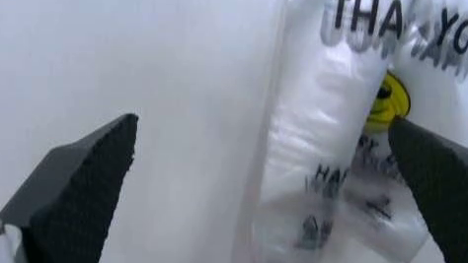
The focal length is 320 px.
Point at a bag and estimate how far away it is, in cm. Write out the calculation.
Location: (346, 5)
Opposite edges: (280, 51), (378, 87)
Size in pixels = √((378 - 280)² + (87 - 51)²) = 104 px
Real size ≈ 11.1 cm
Depth = focal length · real size / size in pixels = 320 · 11.1 / 104 = 34.2 cm
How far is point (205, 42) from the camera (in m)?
0.371
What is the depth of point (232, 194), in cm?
47.3
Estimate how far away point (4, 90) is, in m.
0.360
